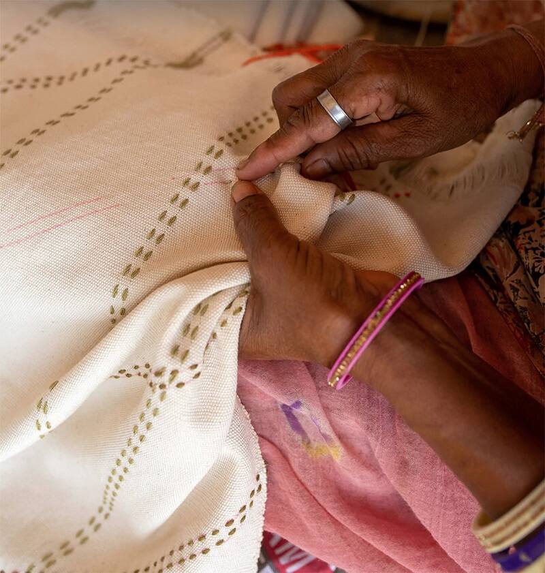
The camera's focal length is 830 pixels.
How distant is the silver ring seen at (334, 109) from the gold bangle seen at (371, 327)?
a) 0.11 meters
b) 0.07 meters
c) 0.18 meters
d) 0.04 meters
a) 0.11 meters
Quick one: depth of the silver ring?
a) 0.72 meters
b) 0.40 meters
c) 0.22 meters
b) 0.40 meters
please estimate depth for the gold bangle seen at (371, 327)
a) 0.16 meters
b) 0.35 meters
b) 0.35 meters
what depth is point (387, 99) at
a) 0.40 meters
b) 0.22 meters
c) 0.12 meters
a) 0.40 meters
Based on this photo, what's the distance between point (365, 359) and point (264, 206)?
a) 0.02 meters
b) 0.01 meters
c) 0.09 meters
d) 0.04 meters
c) 0.09 meters
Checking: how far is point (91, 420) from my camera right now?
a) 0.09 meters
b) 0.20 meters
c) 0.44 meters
c) 0.44 meters
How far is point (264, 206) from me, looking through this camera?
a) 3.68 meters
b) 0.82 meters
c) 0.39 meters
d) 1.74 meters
c) 0.39 meters
